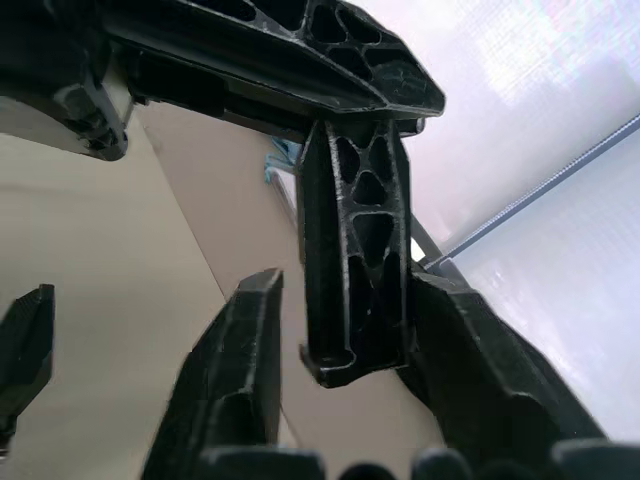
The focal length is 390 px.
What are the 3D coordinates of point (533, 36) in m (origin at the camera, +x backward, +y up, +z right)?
(-0.743, 0.392, 0.393)

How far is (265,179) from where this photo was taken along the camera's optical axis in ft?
1.704

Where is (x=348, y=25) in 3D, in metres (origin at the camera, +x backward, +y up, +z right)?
(-0.091, 0.051, 0.005)

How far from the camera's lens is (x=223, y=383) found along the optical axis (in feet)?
0.200

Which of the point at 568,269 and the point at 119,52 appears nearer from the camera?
the point at 119,52

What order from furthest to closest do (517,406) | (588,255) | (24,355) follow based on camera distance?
(588,255)
(24,355)
(517,406)

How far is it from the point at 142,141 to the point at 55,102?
357 mm

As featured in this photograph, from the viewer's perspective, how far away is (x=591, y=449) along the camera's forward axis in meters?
0.051

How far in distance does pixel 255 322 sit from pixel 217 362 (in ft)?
0.033

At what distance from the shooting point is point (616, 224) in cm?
67.3

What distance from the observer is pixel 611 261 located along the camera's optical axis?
0.673 metres

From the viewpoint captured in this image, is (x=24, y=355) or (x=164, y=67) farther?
(x=24, y=355)

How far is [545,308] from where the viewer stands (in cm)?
70.5

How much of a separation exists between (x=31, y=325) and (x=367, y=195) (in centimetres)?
9.9

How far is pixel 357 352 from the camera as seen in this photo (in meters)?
0.093

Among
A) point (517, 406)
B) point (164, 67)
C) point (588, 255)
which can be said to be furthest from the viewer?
point (588, 255)

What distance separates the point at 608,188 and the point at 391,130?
29.69 inches

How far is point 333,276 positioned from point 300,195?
0.022 metres

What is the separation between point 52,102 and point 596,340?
2.661 feet

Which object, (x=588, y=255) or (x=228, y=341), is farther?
(x=588, y=255)

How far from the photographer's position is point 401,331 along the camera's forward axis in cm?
9.7

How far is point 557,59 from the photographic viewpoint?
0.725 meters

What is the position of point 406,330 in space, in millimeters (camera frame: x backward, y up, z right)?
(-99, -22, 20)
